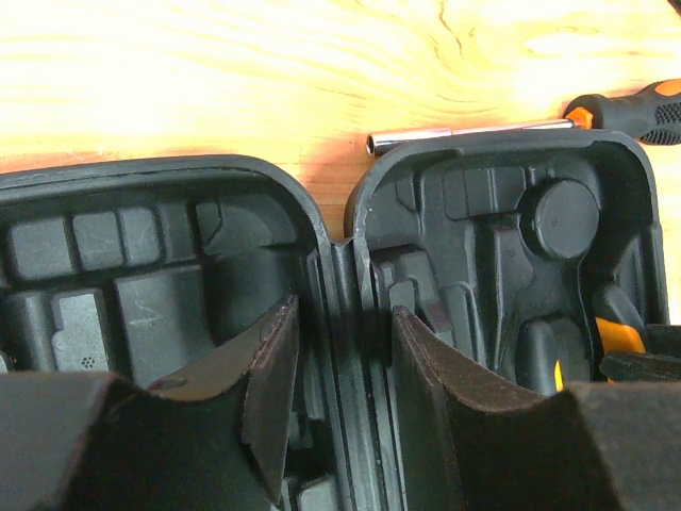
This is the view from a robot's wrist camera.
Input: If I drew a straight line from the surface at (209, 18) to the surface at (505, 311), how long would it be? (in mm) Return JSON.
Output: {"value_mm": 162}
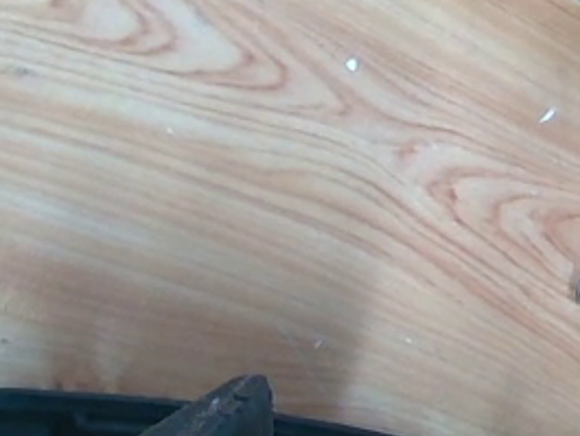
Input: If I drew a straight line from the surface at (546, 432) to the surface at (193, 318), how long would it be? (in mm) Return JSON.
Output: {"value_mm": 103}
